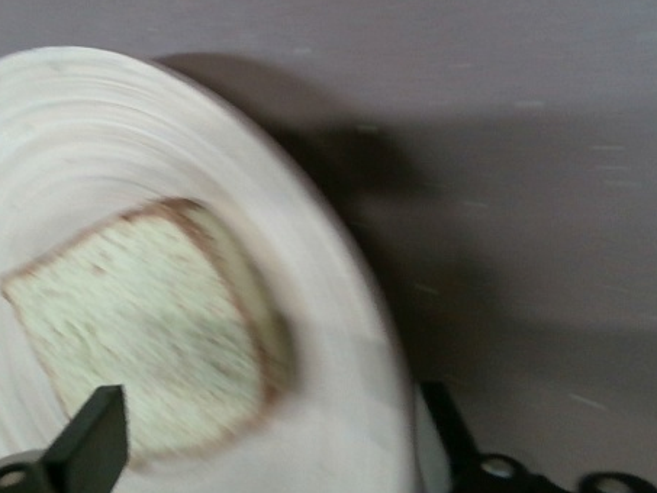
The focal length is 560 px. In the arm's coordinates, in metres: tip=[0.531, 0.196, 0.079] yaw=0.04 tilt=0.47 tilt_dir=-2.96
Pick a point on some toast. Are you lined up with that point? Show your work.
Toast: pixel (154, 345)
Going straight down, the gripper lands at: (339, 333)
Gap right in the image ≈ -0.095 m
Gap up in the image ≈ -0.027 m
Image right, in the arm's axes = (cos(yaw), sin(yaw)) = (cos(0.04), sin(0.04)) = (0.999, 0.040)
Image up, in the arm's axes = (-sin(yaw), cos(yaw)) = (-0.040, 0.999)
Move = gap right × image right + gap up × image up = -0.095 × (0.999, 0.040) + (-0.027) × (-0.040, 0.999) = (-0.094, -0.031) m
New position = tip + move = (0.531, 0.196) + (-0.094, -0.031) = (0.437, 0.165) m
Length of the move = √((-0.094)² + (-0.031)²) = 0.099 m
Lined up (within 0.02 m)? 0.099 ≥ 0.02, so no
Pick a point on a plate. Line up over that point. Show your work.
Plate: pixel (321, 266)
Going straight down, the gripper lands at: (339, 333)
Gap right in the image ≈ -0.006 m
Gap up in the image ≈ 0.025 m
Image right, in the arm's axes = (cos(yaw), sin(yaw)) = (cos(0.04), sin(0.04)) = (0.999, 0.040)
Image up, in the arm's axes = (-sin(yaw), cos(yaw)) = (-0.040, 0.999)
Move = gap right × image right + gap up × image up = -0.006 × (0.999, 0.040) + 0.025 × (-0.040, 0.999) = (-0.007, 0.025) m
New position = tip + move = (0.531, 0.196) + (-0.007, 0.025) = (0.524, 0.221) m
Length of the move = √((-0.007)² + 0.025²) = 0.026 m
Lined up before the move (within 0.02 m)? 0.026 ≥ 0.02, so no
